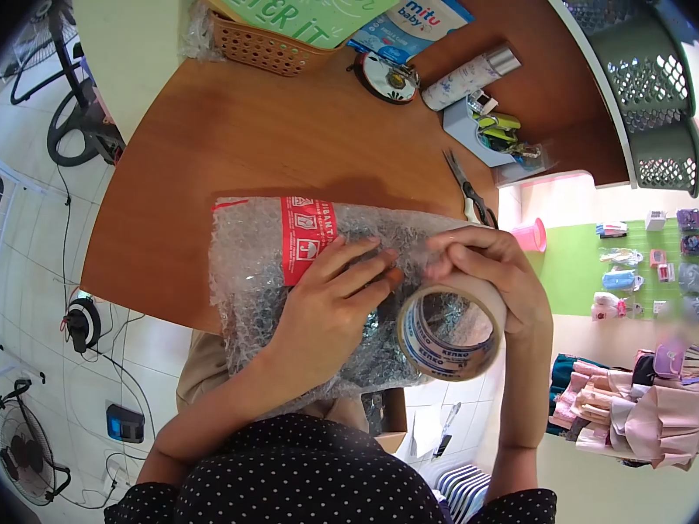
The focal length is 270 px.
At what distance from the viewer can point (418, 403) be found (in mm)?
1281

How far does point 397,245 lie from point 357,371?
0.13 m

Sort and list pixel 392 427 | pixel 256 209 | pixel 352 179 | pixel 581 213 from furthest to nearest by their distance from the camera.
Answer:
1. pixel 581 213
2. pixel 392 427
3. pixel 352 179
4. pixel 256 209

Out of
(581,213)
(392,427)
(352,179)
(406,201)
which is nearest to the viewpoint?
(352,179)

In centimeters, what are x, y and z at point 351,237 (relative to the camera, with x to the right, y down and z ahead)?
(0.1, -2.1, 23.1)

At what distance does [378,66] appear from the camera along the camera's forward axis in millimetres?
340

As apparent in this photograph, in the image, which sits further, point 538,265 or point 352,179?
point 538,265

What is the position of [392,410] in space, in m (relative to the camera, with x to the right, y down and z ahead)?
(0.141, 0.498, 0.794)

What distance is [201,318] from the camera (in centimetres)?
23.1

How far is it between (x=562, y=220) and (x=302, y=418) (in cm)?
208.2

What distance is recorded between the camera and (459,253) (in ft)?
0.61

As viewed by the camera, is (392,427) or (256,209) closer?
(256,209)

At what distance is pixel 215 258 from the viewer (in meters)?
0.18

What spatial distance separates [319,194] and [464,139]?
309 mm

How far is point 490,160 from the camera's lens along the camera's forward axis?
0.45 m

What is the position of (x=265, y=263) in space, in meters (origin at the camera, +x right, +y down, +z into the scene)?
(-0.063, 0.001, 0.195)

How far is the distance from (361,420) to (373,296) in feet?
0.93

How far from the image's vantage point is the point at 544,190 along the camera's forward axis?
5.320ft

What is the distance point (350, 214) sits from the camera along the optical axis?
0.795ft

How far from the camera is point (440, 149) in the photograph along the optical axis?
0.41 metres

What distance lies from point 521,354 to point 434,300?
104 mm

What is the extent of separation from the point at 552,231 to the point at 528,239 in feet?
1.11
